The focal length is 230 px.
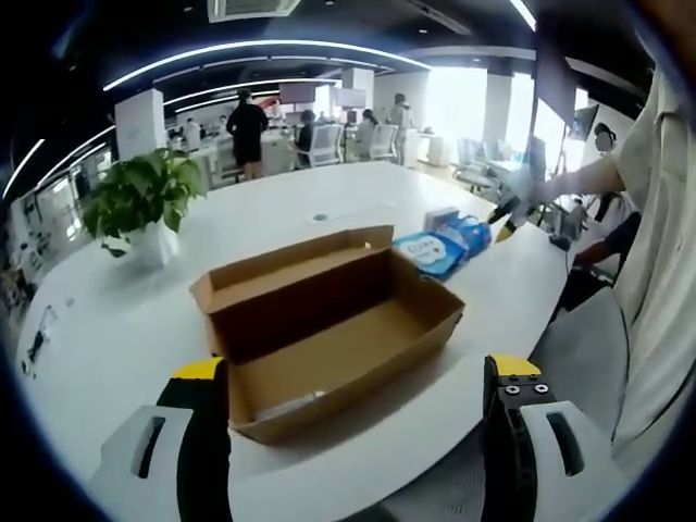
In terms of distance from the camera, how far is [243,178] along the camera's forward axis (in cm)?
265.8

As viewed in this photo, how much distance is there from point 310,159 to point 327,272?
2587 millimetres

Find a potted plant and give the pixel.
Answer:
(141, 196)

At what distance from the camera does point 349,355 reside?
301 mm

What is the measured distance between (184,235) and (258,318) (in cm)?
52.0

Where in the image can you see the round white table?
(120, 315)

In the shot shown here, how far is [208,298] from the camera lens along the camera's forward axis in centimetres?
29.5

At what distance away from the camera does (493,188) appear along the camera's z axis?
8.121ft

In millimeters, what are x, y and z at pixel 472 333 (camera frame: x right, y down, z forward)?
(191, 122, 330)

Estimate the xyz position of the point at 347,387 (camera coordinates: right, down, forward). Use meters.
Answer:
(-0.009, 0.120, 0.191)

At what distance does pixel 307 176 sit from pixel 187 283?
2.493 ft

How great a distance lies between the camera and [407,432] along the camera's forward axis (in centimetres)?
21.0

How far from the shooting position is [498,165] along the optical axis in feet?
6.322

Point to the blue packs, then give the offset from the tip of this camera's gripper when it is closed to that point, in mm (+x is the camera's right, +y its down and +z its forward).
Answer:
[446, 245], offset (201, -81, 356)

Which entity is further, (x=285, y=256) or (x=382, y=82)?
(x=382, y=82)

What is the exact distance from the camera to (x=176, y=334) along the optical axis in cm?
29.3

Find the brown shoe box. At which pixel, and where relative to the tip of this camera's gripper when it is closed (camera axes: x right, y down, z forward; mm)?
[325, 326], offset (-45, 54, 217)

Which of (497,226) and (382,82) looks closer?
(497,226)

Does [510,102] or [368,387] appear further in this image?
[510,102]

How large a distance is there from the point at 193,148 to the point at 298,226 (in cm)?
517.3

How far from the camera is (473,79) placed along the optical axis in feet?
11.221
